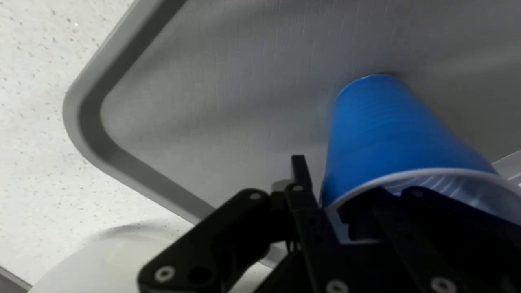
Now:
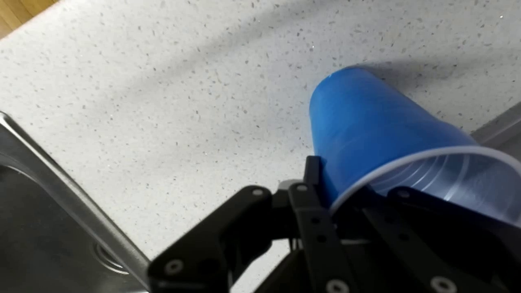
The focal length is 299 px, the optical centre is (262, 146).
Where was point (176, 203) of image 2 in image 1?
out of view
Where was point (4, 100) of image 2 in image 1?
out of view
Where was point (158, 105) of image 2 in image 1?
out of view
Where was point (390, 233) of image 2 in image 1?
on the gripper
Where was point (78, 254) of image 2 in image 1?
out of view
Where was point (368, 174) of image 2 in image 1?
moved
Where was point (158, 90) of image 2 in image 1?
out of view
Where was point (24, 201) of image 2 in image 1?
out of view
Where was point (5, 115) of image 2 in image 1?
out of view
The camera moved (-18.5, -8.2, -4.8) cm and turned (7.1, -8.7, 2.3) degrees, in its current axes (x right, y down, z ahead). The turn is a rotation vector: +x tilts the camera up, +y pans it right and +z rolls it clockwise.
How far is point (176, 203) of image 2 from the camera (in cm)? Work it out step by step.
Same point in image 1: out of view, so can't triangulate
Depth by eye ≈ 30.9 cm
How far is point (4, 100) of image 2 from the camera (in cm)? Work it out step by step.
Same point in image 1: out of view, so can't triangulate
Depth by eye ≈ 26.7 cm
